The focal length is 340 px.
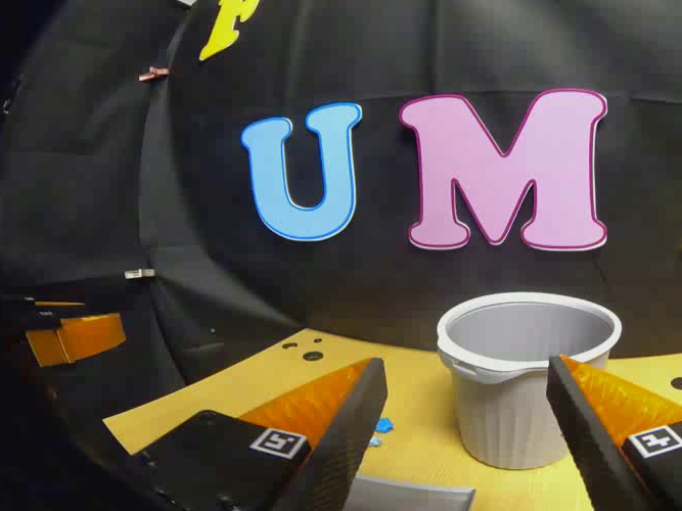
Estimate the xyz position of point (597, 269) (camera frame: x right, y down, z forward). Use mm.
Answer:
(376, 35, 380)

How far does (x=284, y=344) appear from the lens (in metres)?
0.834

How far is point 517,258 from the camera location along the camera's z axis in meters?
0.450

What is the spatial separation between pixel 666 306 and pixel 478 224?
36.9 centimetres

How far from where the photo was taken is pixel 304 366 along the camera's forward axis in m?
0.728

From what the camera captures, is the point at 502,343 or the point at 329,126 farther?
the point at 329,126

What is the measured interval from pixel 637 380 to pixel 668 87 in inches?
22.02

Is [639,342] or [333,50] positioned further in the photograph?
[333,50]

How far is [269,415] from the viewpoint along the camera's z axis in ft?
0.350

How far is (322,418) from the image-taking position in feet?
0.340

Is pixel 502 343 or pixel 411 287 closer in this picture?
pixel 502 343

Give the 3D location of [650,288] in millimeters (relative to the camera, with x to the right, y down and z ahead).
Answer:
(464, 79, 336)

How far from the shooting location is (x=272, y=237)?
730 millimetres

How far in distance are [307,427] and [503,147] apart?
457 mm

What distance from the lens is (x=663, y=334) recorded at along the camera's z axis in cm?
34.7

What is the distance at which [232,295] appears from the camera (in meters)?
0.882

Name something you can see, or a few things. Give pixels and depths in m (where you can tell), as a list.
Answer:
- blue trash (382, 425)
- garbage bin (523, 386): 0.238 m
- dustpan (405, 509)

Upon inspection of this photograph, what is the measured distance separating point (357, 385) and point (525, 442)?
28.0cm
